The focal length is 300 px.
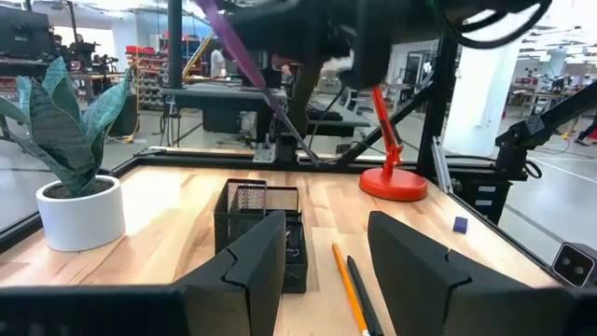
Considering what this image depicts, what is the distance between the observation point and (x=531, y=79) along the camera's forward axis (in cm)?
391.9

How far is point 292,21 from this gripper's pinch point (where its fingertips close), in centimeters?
17.8

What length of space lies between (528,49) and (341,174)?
4462mm

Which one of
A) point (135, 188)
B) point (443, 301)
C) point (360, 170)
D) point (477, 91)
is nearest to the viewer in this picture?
point (443, 301)

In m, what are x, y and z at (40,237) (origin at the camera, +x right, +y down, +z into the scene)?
(-0.361, 0.092, 0.413)

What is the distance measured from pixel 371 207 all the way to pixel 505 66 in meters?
3.622

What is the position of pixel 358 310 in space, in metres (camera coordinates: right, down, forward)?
(0.063, 0.153, 0.330)

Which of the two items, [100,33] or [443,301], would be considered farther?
[100,33]

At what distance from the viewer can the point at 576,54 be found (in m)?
3.655

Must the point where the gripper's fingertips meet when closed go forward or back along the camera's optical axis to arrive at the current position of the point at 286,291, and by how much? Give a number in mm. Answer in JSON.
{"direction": "forward", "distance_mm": 240}

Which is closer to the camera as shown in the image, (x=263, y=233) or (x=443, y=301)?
(x=443, y=301)

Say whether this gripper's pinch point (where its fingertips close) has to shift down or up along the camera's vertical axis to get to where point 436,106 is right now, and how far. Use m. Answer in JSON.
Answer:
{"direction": "up", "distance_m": 0.174}

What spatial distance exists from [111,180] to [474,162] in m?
0.902

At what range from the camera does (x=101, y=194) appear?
1.312 ft

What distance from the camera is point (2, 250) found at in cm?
37.6

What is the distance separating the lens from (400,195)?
622 millimetres

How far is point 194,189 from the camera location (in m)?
0.606

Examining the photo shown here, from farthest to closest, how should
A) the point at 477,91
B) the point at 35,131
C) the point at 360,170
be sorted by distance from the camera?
the point at 477,91 > the point at 360,170 > the point at 35,131

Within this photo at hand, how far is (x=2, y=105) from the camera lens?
337 millimetres

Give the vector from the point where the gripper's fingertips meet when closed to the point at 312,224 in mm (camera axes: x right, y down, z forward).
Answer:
(9, 70, 395)

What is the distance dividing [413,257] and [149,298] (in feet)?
0.191

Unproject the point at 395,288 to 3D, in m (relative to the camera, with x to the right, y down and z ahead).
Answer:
(0.026, 0.033, 0.084)

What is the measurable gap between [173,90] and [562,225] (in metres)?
2.767

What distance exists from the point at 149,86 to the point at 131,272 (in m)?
3.662

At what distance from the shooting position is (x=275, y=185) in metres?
0.648

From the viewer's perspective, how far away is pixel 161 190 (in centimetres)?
58.5

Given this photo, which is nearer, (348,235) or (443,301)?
(443,301)
